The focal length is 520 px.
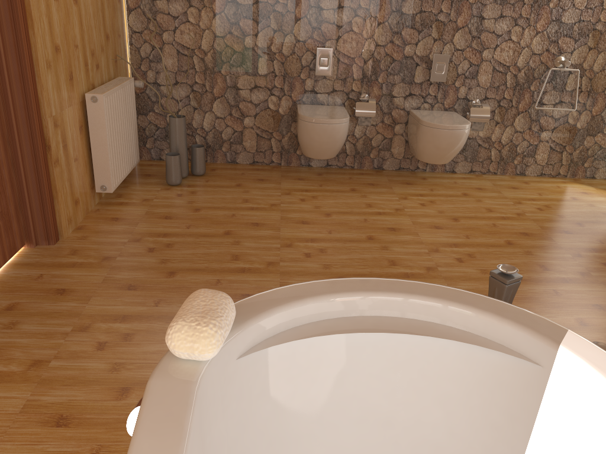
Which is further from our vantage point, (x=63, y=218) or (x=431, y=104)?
(x=431, y=104)

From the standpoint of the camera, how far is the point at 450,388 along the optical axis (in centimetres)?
117

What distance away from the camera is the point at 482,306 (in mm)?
1118

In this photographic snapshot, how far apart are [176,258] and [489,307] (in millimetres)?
1909

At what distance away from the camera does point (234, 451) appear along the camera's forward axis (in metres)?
1.04

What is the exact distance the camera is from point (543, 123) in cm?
419

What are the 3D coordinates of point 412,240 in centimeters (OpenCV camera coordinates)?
(64, 8, 307)

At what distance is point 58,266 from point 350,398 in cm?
190

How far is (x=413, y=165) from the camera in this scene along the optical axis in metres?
4.30

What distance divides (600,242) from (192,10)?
3.13 meters

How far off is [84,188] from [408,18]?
2.54m

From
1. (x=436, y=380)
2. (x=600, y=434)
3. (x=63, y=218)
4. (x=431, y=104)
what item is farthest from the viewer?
(x=431, y=104)

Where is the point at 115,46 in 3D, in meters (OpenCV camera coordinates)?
(-1.28, -1.23, 3.60)

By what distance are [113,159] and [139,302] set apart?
1258mm

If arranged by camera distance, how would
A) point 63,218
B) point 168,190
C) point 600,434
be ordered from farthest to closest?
point 168,190
point 63,218
point 600,434

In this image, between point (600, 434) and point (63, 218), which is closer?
point (600, 434)

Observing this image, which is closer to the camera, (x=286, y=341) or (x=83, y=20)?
(x=286, y=341)

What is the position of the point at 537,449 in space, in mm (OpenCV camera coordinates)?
(471, 448, 1055)

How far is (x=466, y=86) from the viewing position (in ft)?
13.3

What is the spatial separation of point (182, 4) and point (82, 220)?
1741mm

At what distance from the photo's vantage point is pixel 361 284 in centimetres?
118

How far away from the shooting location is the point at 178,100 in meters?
3.68

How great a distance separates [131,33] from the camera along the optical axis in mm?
3812
